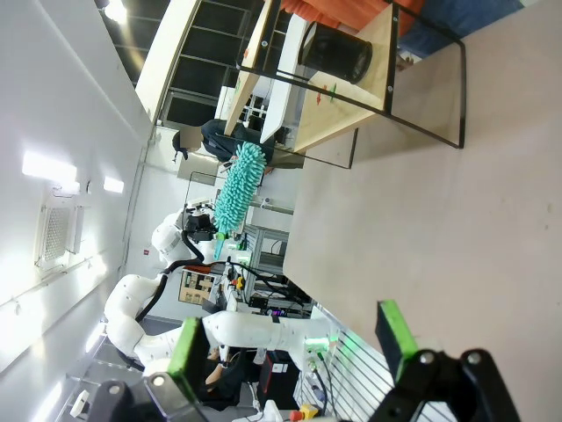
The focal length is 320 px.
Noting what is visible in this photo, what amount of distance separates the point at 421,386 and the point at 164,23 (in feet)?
17.706

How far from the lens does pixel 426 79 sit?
546 millimetres

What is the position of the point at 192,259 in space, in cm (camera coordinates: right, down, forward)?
(-32.9, 15.6, 113.4)

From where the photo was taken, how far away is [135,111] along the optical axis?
4.228 metres

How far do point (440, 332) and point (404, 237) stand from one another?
19.6 centimetres

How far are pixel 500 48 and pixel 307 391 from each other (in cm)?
114.1

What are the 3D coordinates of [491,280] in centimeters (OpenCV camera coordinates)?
(27.3, 8.1, 34.4)

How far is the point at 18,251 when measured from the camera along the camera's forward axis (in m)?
1.833

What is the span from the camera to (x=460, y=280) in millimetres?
398

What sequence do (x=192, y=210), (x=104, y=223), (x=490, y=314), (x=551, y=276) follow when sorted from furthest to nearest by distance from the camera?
(x=104, y=223) → (x=192, y=210) → (x=490, y=314) → (x=551, y=276)

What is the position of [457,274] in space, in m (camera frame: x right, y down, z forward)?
(0.255, 0.083, 0.408)

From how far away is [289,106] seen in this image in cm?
185.9

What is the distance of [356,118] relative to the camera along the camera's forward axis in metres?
0.470

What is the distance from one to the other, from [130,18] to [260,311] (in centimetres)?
478.4

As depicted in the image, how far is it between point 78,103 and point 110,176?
5.178 feet

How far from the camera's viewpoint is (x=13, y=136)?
5.082ft

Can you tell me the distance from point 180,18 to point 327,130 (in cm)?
491.6

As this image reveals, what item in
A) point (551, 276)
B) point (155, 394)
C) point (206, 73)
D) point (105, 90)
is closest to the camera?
point (155, 394)

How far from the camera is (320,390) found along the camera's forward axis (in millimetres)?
940

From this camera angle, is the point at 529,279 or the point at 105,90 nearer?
the point at 529,279

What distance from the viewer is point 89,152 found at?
2.952 meters

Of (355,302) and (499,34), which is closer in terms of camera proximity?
(499,34)

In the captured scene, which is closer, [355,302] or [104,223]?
[355,302]
